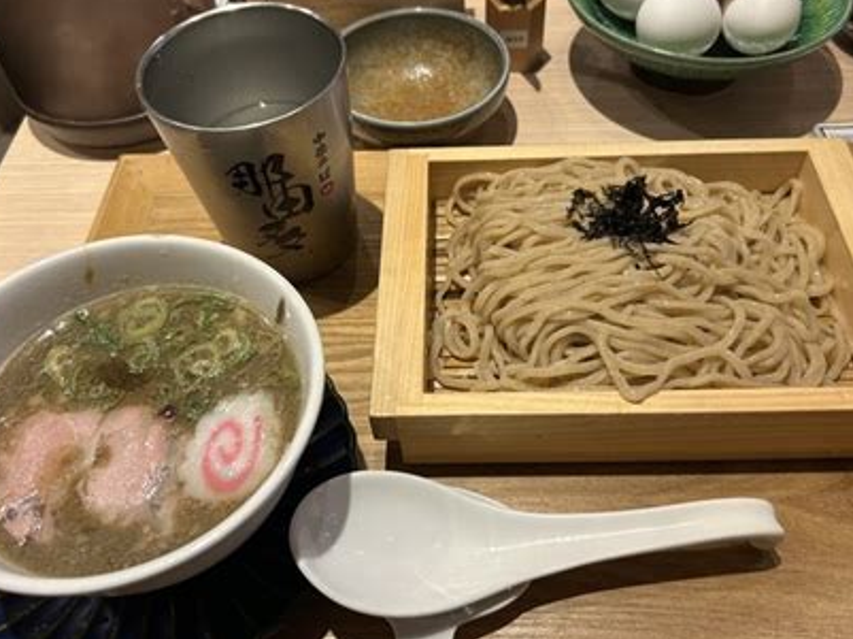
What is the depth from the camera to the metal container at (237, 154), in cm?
35.5
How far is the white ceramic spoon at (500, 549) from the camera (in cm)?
26.8
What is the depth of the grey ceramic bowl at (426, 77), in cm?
43.2
